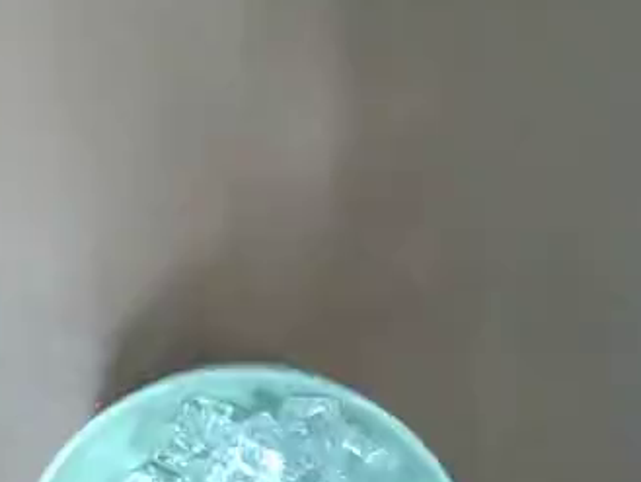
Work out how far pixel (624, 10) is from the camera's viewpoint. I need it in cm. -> Somewhere near 25.6cm.
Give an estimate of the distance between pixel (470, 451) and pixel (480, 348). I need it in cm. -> About 3.8cm.
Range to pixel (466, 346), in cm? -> I'd say 26.3cm.
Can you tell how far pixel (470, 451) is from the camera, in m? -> The depth is 0.267m.
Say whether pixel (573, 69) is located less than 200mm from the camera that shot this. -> No
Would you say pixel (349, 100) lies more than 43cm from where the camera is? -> No
